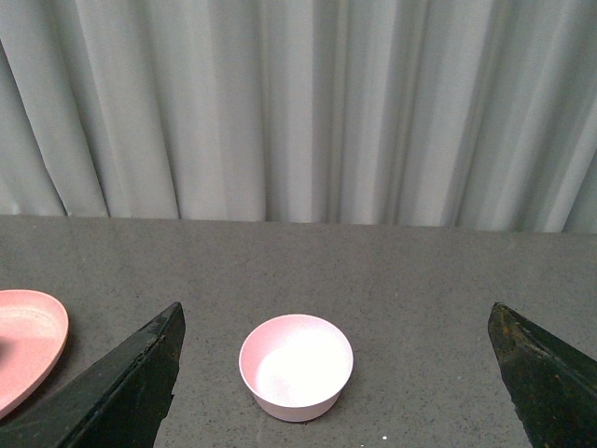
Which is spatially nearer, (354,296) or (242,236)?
(354,296)

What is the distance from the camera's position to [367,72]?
624mm

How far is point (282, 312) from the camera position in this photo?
0.526 meters

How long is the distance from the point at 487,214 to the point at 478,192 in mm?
49

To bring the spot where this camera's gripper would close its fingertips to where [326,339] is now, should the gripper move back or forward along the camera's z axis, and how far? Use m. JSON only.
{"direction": "forward", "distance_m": 0.347}

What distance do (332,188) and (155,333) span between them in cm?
67.8

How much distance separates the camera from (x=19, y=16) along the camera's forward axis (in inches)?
21.85

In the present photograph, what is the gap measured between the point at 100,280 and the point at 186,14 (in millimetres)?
433

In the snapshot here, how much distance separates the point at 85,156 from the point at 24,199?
0.181m

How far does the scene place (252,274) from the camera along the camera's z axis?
59.9 cm

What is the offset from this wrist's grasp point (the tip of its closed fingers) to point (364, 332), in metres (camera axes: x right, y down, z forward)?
(0.079, 0.116, 0.393)

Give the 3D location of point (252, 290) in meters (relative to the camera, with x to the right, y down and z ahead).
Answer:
(-0.071, 0.094, 0.565)

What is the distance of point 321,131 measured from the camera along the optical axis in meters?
0.667

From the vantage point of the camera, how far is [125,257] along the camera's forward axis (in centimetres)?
64.1

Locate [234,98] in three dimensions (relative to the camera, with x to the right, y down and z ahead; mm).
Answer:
(-108, -218, 622)

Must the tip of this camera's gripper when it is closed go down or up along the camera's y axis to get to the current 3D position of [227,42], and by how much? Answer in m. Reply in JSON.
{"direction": "up", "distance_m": 0.313}

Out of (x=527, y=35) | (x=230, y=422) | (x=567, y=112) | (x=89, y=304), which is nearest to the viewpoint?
(x=230, y=422)

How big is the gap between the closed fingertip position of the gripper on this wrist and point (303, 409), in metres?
0.302

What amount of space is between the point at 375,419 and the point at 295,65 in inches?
20.65

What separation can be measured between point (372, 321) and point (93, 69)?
1.892 ft

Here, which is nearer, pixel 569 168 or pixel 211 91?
pixel 211 91

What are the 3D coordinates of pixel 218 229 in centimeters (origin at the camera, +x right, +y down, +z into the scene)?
(-15.6, 0.1, 72.4)

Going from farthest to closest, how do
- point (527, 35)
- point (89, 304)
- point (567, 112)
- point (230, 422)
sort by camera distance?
point (567, 112) > point (527, 35) > point (89, 304) > point (230, 422)

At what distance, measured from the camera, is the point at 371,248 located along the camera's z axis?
2.193 feet

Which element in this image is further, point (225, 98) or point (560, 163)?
point (560, 163)

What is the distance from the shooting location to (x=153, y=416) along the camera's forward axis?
0.083 m

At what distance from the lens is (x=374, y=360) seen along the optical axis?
0.453 metres
